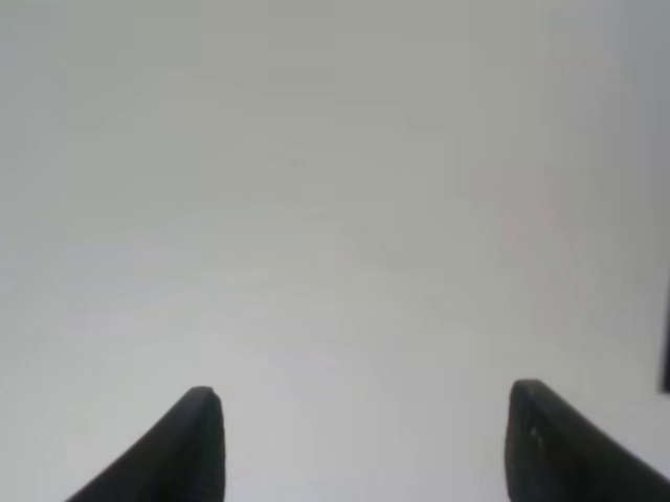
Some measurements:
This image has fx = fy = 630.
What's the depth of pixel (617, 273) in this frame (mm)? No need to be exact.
Looks like 233 mm.
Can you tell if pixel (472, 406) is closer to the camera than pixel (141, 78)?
yes
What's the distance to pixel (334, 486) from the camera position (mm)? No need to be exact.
I'd estimate 274 mm.
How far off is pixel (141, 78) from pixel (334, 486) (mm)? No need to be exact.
It comes to 204 mm.
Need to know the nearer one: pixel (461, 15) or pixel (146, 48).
The nearer one is pixel (461, 15).
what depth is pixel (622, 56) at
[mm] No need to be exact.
230 mm.
